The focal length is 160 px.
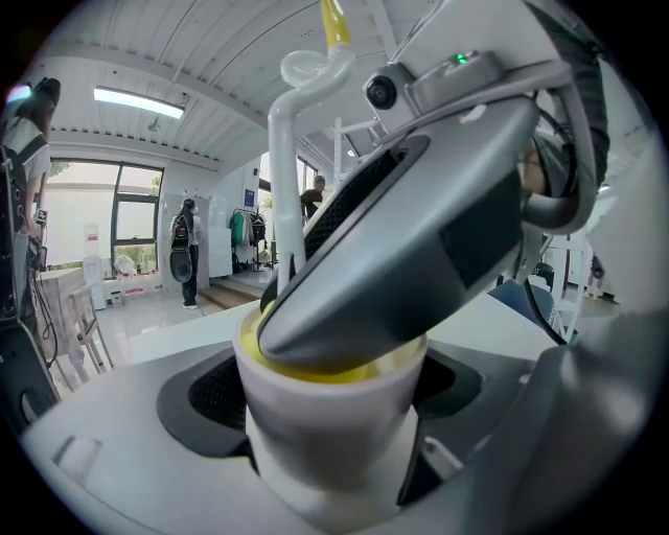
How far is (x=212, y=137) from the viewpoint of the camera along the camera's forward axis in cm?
196.0

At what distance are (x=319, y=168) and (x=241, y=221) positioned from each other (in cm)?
458.7

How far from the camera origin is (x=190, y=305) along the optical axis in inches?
73.05

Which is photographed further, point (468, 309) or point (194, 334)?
point (468, 309)

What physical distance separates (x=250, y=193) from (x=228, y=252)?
178.1 centimetres

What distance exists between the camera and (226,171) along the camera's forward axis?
2876mm

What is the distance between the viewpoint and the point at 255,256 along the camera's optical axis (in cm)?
381.0

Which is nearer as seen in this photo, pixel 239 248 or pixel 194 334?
pixel 194 334

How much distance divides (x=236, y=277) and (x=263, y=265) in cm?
110.2

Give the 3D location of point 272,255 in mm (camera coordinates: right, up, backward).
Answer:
(-1668, 283, -4353)

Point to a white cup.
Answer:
(332, 427)

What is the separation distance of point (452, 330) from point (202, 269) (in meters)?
3.596

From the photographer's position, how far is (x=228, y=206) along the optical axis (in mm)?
3197

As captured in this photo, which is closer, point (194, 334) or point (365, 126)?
point (194, 334)

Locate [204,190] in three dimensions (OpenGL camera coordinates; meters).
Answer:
(-2.706, 1.607, -2.654)

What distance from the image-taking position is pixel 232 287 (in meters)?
2.539

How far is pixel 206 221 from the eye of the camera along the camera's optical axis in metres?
2.597

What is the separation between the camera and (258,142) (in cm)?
224.9
